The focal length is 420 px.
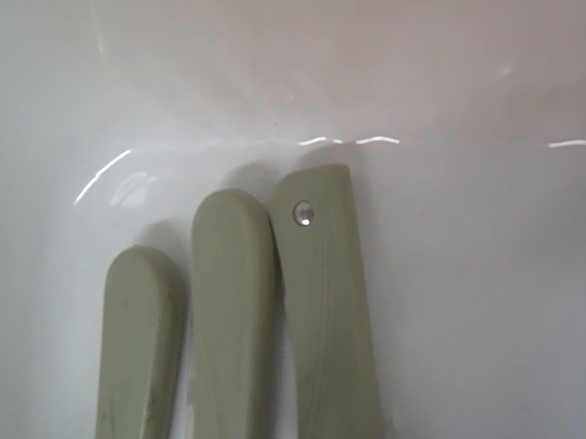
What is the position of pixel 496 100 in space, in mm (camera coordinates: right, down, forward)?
(46, -25, 92)

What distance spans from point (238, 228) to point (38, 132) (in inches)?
2.19

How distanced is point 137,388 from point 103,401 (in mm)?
12

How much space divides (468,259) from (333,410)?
0.046 m

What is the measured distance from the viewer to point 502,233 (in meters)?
0.092

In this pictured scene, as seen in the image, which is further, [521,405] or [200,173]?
[200,173]

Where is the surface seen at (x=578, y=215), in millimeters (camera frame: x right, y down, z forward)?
(64, -1, 86)

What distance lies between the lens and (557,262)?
87 mm

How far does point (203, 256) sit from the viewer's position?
0.379ft

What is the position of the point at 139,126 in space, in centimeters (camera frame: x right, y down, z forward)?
(-4.1, -2.3, 12.4)

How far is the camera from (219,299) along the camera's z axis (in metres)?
0.113

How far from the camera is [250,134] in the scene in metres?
0.119

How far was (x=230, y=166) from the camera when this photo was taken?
0.405 feet

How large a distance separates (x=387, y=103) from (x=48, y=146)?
0.294 feet

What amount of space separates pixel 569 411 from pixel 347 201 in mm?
67

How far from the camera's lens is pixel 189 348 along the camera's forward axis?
121 millimetres

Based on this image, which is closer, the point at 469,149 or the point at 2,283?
the point at 469,149

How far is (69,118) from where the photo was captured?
118 mm

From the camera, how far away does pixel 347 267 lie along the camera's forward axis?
0.332ft

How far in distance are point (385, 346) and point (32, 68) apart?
3.69 inches

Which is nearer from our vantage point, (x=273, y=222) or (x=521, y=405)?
(x=521, y=405)
